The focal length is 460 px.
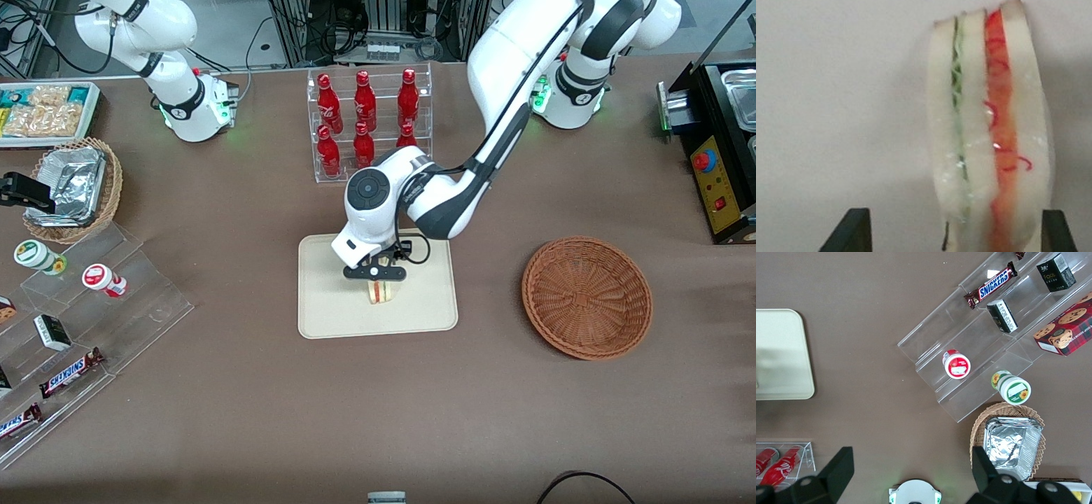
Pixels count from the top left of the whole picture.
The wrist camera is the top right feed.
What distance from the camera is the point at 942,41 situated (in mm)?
209

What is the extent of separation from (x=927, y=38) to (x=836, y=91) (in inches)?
2.20

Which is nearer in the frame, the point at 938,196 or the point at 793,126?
the point at 938,196

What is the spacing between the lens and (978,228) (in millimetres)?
182

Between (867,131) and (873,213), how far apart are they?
47mm

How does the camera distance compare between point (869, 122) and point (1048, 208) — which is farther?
point (869, 122)

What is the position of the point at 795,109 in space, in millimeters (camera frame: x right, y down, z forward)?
(-67, -9, 252)

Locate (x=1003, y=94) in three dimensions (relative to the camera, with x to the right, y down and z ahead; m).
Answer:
(0.033, -0.013, 0.186)

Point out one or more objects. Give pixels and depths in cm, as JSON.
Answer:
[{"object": "sandwich", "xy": [986, 171], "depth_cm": 18.0}]

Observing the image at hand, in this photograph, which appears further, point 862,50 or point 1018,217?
point 862,50

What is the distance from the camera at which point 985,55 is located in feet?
0.642

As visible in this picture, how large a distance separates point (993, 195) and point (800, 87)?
0.123 metres

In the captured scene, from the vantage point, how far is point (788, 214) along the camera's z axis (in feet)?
0.886

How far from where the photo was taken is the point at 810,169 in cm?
26.0

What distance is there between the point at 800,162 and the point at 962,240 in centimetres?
11.3

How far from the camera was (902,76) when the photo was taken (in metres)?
0.237

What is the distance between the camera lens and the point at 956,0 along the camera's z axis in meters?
0.222

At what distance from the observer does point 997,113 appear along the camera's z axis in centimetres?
18.5
